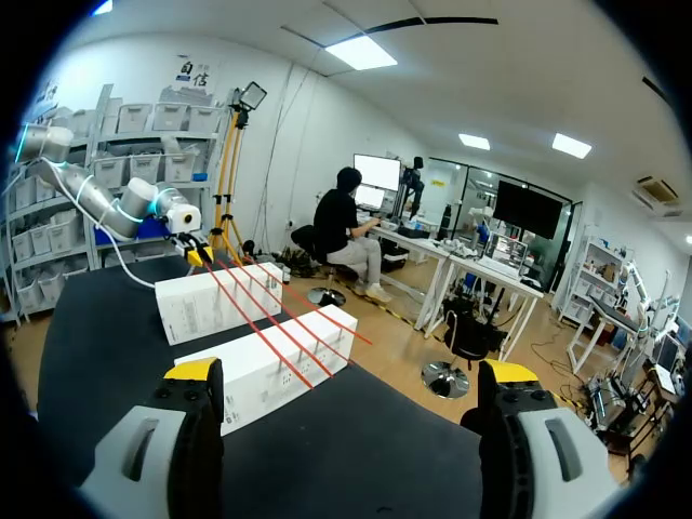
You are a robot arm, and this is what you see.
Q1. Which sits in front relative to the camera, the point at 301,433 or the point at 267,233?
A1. The point at 301,433, it seems.

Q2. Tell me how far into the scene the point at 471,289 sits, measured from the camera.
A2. The camera is 8.8 feet from the point at 471,289.

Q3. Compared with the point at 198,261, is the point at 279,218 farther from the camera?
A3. Yes.

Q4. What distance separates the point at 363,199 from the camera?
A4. Its depth is about 8.6 feet.

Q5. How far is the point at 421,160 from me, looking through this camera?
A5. Looks like 10.4 feet.

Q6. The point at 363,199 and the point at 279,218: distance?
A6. It's about 3.7 feet.

